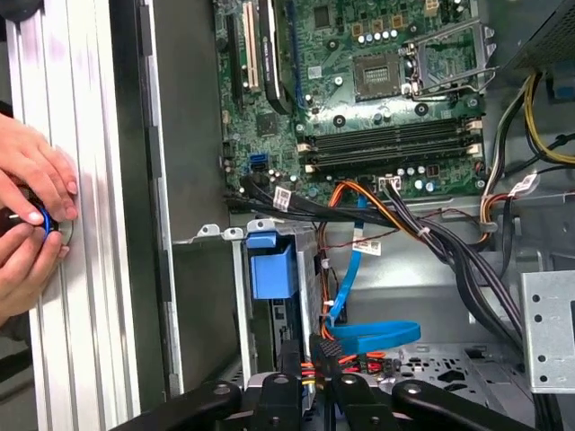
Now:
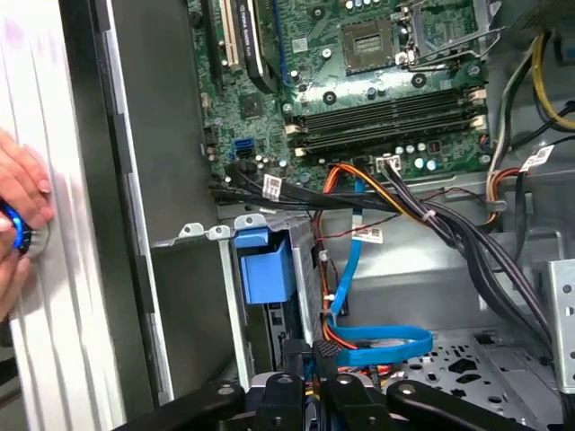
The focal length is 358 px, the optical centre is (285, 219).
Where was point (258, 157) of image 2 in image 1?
[271, 171]
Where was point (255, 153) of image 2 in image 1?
[268, 167]
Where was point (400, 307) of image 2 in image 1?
[396, 319]
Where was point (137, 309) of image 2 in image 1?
[156, 298]
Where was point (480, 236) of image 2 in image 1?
[469, 253]
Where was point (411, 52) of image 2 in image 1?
[416, 84]
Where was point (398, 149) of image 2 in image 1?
[400, 171]
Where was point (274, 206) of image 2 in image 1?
[283, 216]
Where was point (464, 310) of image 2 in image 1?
[456, 325]
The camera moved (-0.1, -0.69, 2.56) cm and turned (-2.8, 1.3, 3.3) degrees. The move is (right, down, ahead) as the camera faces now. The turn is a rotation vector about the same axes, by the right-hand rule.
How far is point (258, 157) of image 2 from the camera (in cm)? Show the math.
In image 1: (271, 171)
Lens distortion: small
With the camera's turn undone = (271, 171) rotated by (2.8, -1.3, -3.3) degrees = (259, 154)
Shift in y = 154 − 157 = -3 px, too small to triangulate
Depth by eye ≈ 31.8 cm
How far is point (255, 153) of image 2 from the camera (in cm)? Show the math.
In image 1: (268, 167)
Lens distortion: small
With the camera's turn undone = (268, 167) rotated by (2.8, -1.3, -3.3) degrees = (256, 150)
Shift in y = 150 − 153 = -3 px, too small to triangulate
Depth by eye ≈ 32.9 cm
